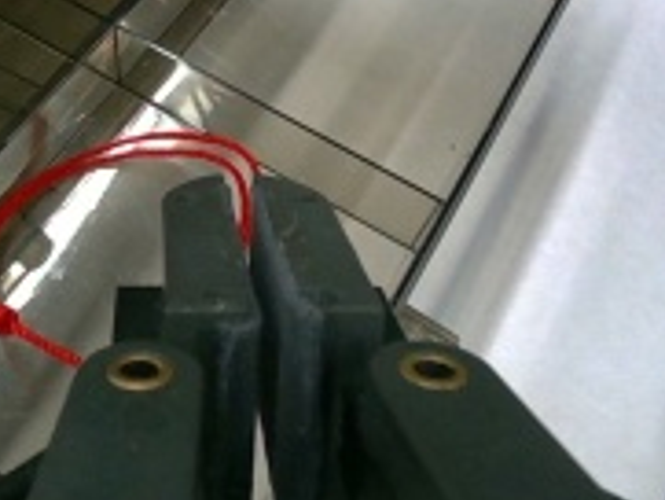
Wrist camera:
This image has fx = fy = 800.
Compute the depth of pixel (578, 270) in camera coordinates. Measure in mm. ~190 mm
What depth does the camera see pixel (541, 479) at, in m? ~0.061 m
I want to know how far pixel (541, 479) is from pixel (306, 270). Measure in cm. ~3.0 cm
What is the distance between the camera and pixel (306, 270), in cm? ~8.2 cm
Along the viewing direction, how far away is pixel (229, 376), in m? ~0.076 m
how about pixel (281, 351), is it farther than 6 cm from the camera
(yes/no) yes
